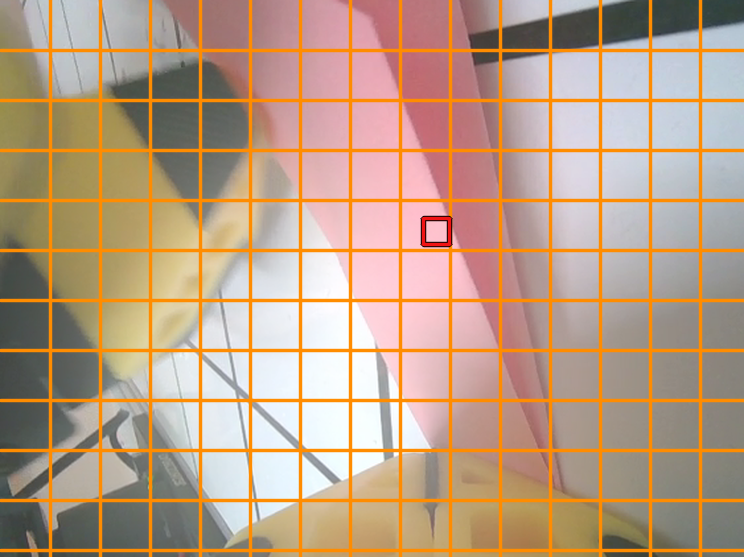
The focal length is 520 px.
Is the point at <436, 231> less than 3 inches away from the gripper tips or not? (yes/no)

yes

